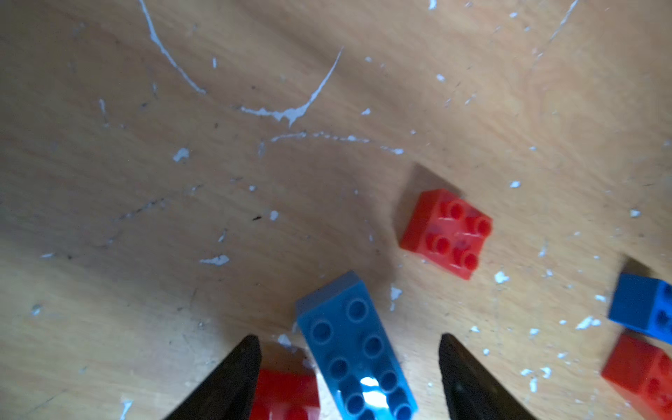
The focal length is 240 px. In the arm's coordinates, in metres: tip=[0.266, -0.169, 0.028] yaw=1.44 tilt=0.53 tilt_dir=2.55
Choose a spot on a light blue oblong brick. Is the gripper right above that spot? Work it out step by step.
Light blue oblong brick: at (354, 349)
Going straight down, the gripper lands at: (343, 344)
Gap right in the image ≈ 0.005 m
Gap up in the image ≈ -0.002 m
Image right, in the arm's axes = (cos(yaw), sin(yaw)) = (cos(1.44), sin(1.44)) = (0.130, 0.991)
Image up, in the arm's axes = (-sin(yaw), cos(yaw)) = (-0.991, 0.130)
Move = gap right × image right + gap up × image up = 0.005 × (0.130, 0.991) + (-0.002) × (-0.991, 0.130) = (0.003, 0.005) m
Target = tip + move = (0.266, -0.169) + (0.003, 0.005) = (0.269, -0.164) m
Length of the move = √(0.003² + 0.005²) = 0.006 m
Lined up (within 0.02 m)? 0.006 < 0.02, so yes
